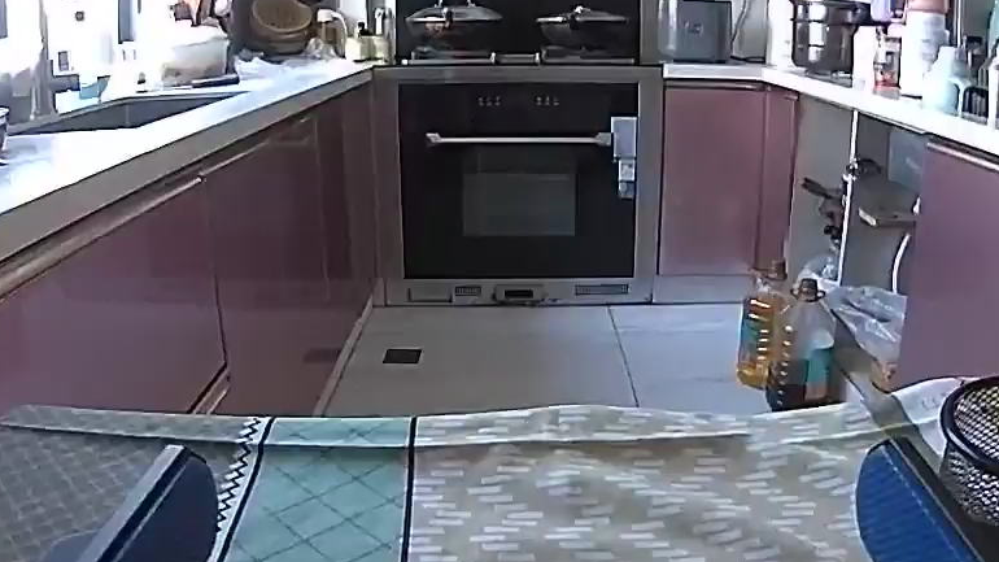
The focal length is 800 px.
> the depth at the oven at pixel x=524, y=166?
approximately 244.4 cm
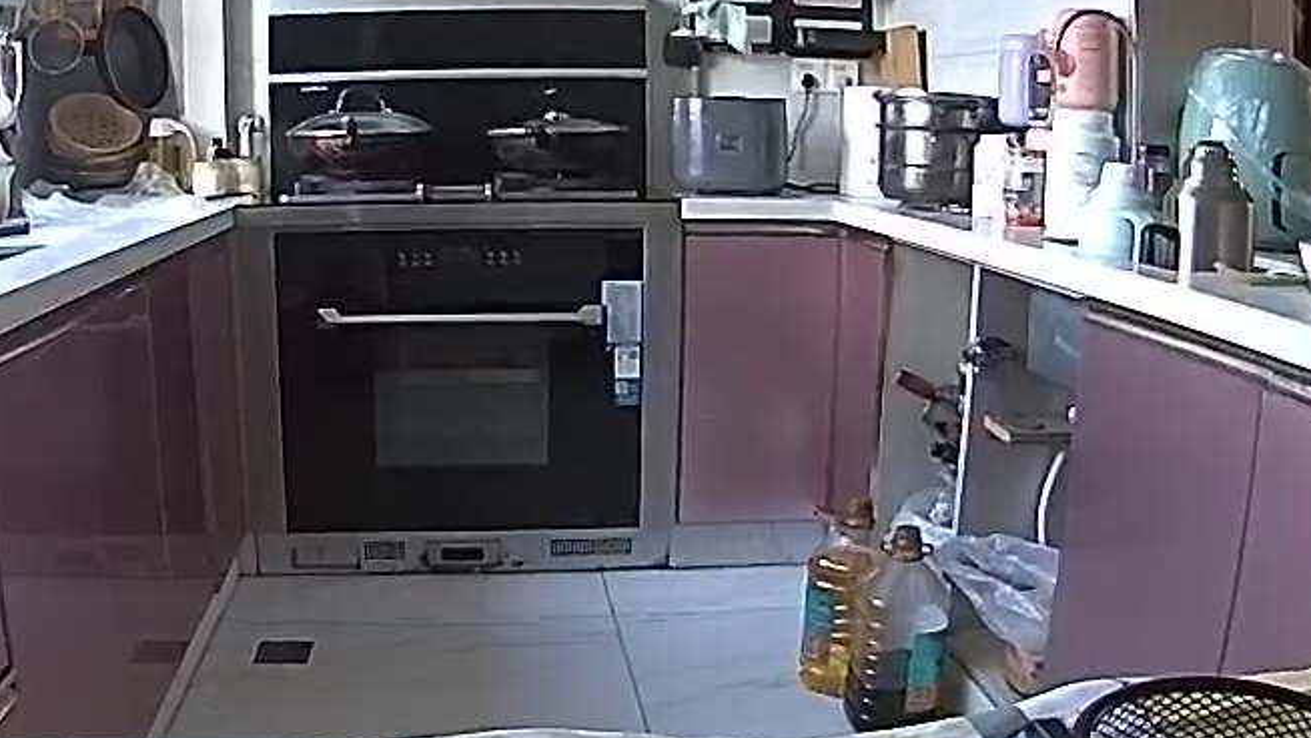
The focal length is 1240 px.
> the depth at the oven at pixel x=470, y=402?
approximately 247.5 cm
